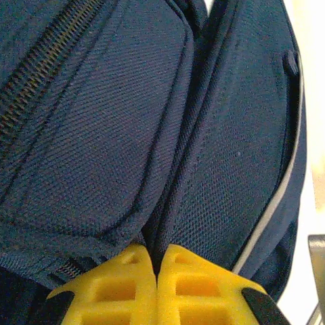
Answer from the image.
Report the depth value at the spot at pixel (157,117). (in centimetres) Around 10.4 centimeters.
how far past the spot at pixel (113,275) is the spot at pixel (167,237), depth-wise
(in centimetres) Around 2.3 centimeters.
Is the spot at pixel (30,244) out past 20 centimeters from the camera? No.
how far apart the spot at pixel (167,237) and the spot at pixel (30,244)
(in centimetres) Around 4.5 centimeters.
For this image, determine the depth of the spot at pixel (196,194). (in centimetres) Around 10.8 centimeters.
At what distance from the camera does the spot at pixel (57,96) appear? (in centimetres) Around 8.3 centimeters.
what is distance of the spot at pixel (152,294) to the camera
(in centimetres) Around 6.3 centimeters.
